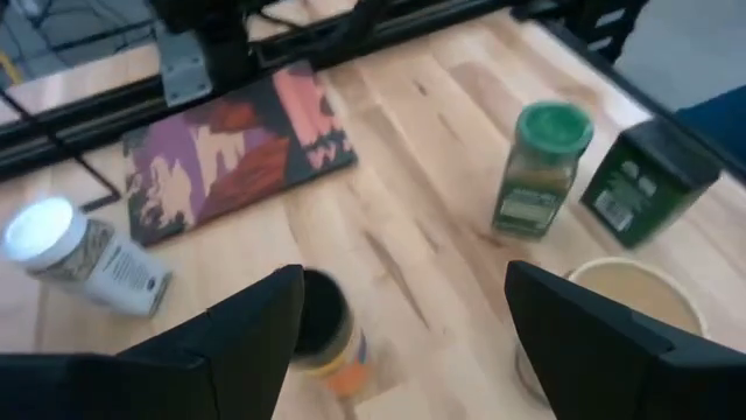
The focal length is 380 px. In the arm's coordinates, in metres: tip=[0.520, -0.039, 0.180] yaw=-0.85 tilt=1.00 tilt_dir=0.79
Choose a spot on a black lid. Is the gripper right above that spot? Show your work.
Black lid: pixel (656, 138)
Spot straight below the gripper: (424, 401)
Error right in the image: about 0.165 m
Error up in the image: about 0.138 m
Image right, in the arm's axes = (cos(yaw), sin(yaw)) = (cos(-0.85), sin(-0.85)) = (0.660, -0.751)
Image up, in the arm's axes = (-sin(yaw), cos(yaw)) = (0.751, 0.660)
Move = error right * image right + error up * image up = 0.165 * (0.660, -0.751) + 0.138 * (0.751, 0.660) = (0.213, -0.033) m
Target = tip + move = (0.520, -0.039) + (0.213, -0.033) = (0.733, -0.072) m
Distance to move = sqrt(0.213^2 + (-0.033)^2) = 0.216 m
Lined up (within 0.02 m)? 0.216 >= 0.02, so no
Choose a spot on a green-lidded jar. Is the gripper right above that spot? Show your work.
Green-lidded jar: pixel (553, 126)
Spot straight below the gripper: (424, 401)
Error right in the image: about 0.090 m
Error up in the image: about 0.130 m
Image right, in the arm's axes = (cos(yaw), sin(yaw)) = (cos(-0.85), sin(-0.85)) = (0.660, -0.751)
Image up, in the arm's axes = (-sin(yaw), cos(yaw)) = (0.751, 0.660)
Move = error right * image right + error up * image up = 0.090 * (0.660, -0.751) + 0.130 * (0.751, 0.660) = (0.157, 0.018) m
Target = tip + move = (0.520, -0.039) + (0.157, 0.018) = (0.677, -0.021) m
Distance to move = sqrt(0.157^2 + 0.018^2) = 0.158 m
Lined up (within 0.02 m)? 0.158 >= 0.02, so no
